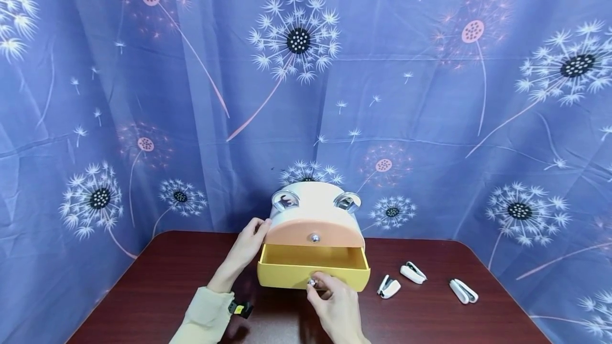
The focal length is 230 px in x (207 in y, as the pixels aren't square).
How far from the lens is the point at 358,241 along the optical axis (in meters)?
0.50

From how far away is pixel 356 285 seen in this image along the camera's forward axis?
46.8 centimetres

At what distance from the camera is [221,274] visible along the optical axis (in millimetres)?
423

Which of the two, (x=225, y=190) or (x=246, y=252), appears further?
(x=225, y=190)

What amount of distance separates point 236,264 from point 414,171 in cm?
50.1

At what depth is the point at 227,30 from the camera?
0.44 meters

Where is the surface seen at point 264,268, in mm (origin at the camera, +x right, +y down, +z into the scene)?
(-74, 211, 447)

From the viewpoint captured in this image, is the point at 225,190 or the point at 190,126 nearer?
the point at 190,126

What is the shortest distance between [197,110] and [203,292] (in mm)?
408

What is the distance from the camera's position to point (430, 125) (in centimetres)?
54.9

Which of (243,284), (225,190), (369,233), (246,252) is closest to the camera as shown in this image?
(246,252)

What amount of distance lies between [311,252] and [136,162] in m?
0.52

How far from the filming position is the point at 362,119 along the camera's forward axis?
53.4 cm

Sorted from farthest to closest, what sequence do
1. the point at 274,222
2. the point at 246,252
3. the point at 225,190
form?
the point at 225,190 > the point at 274,222 > the point at 246,252

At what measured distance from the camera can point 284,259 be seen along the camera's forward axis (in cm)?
53.4

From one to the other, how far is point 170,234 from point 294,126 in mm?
530

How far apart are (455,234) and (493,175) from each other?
25.6 centimetres

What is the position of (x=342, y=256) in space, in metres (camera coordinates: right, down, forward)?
(0.099, 0.233, 0.560)

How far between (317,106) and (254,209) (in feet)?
1.25

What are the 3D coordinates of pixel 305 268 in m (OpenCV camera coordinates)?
(0.006, 0.215, 0.453)

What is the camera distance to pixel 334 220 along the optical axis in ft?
1.94

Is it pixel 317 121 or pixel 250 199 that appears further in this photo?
pixel 250 199

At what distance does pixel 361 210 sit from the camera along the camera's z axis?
684 millimetres
